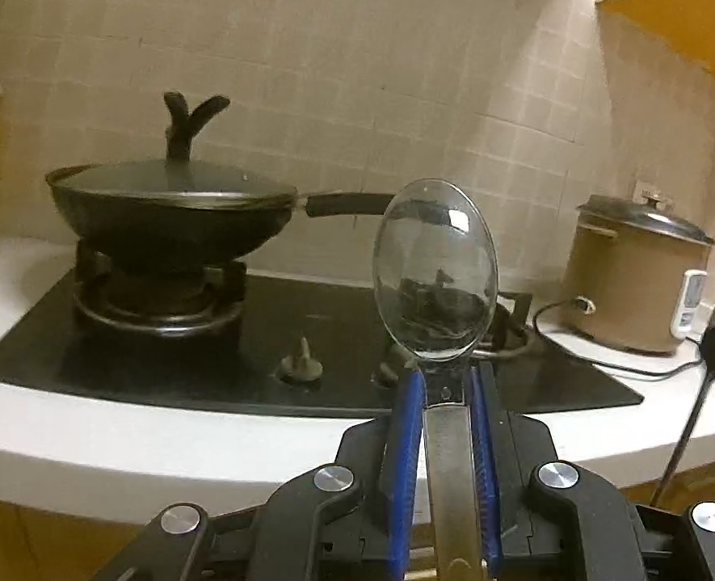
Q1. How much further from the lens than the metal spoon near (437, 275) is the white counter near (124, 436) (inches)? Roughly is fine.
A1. 8

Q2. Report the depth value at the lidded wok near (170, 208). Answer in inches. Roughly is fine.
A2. 17

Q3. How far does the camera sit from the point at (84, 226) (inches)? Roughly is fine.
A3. 18

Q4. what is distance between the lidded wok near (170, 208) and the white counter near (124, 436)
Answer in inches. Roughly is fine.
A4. 8

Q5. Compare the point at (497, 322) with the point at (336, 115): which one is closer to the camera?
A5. point at (497, 322)

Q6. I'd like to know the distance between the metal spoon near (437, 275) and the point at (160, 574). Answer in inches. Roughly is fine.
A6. 4

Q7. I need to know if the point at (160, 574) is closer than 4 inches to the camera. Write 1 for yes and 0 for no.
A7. 1

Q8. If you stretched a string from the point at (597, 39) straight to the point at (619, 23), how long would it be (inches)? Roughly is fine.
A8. 3

